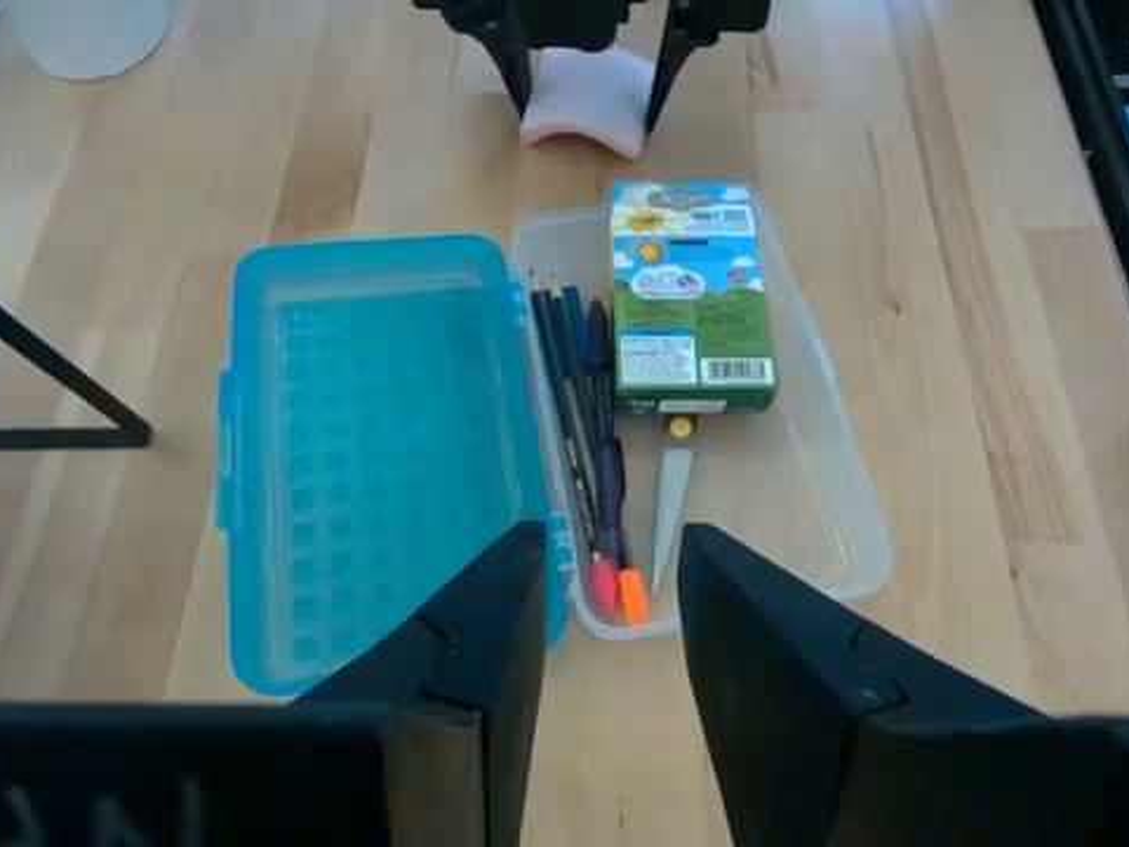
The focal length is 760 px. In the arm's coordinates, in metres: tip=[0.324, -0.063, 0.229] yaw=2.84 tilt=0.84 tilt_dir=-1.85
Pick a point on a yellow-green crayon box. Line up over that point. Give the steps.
Yellow-green crayon box: pixel (687, 274)
Spot straight below the gripper: (588, 745)
Offset right in the picture: about 0.052 m
Offset up in the picture: about 0.204 m
Picture right, in the arm's axes = (cos(yaw), sin(yaw)) = (cos(2.84), sin(2.84)) = (-0.955, 0.297)
Picture up, in the arm's axes = (-sin(yaw), cos(yaw)) = (-0.297, -0.955)
Move = offset right * picture right + offset up * picture up = 0.052 * (-0.955, 0.297) + 0.204 * (-0.297, -0.955) = (-0.110, -0.179) m
New position = tip + move = (0.324, -0.063) + (-0.110, -0.179) = (0.214, -0.242) m
Length of the move = sqrt((-0.110)^2 + (-0.179)^2) = 0.210 m
Already lined up (within 0.02 m)? 0.210 >= 0.02, so no
